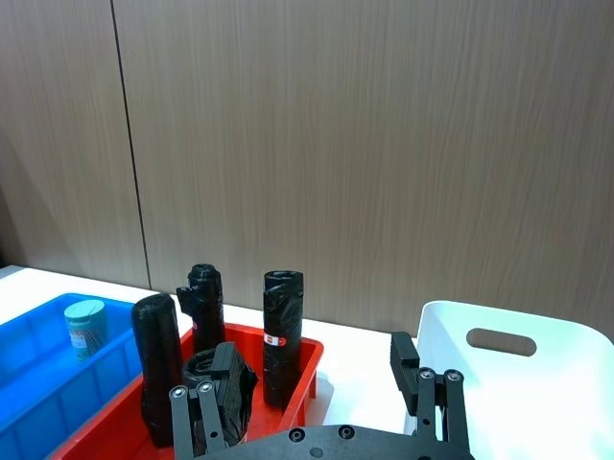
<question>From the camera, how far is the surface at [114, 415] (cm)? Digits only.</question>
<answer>35.9</answer>
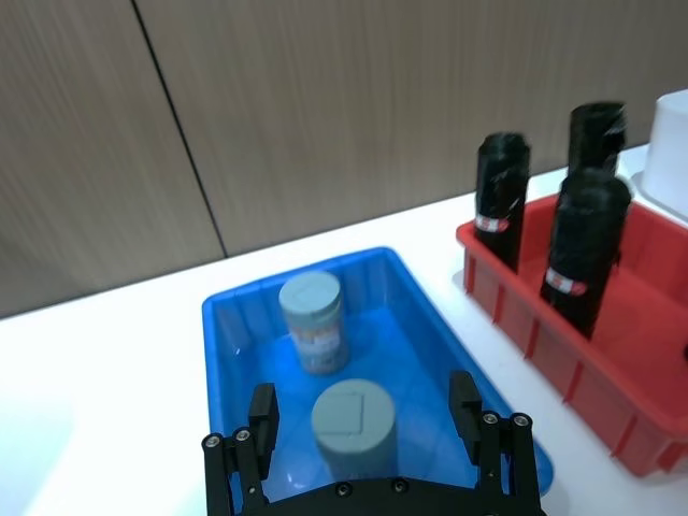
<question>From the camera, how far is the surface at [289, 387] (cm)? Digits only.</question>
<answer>36.0</answer>
